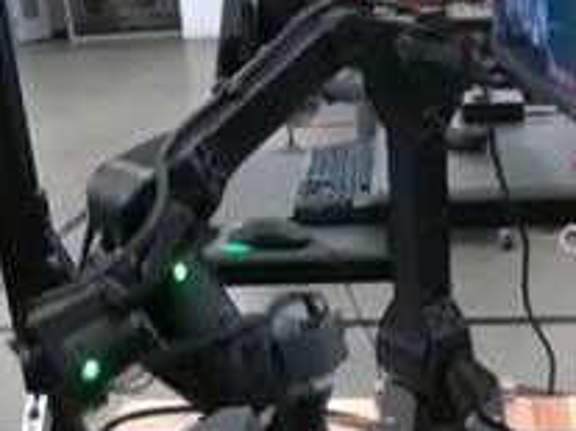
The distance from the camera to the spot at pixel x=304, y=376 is 60.6 cm.
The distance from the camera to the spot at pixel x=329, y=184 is 148.8 cm.
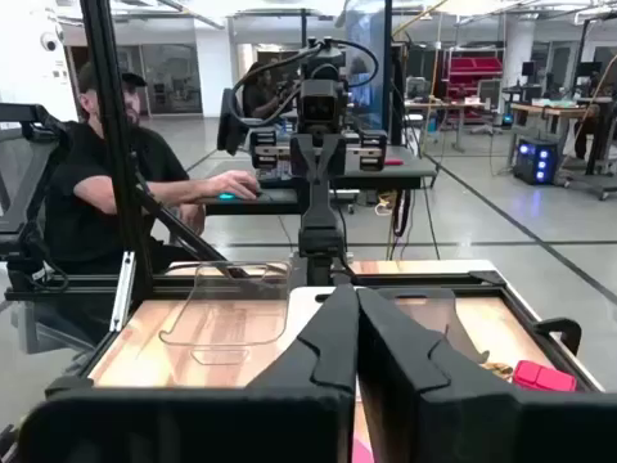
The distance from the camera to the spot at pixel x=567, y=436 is 3.4 cm.
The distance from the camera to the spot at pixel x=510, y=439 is 3.6 cm.
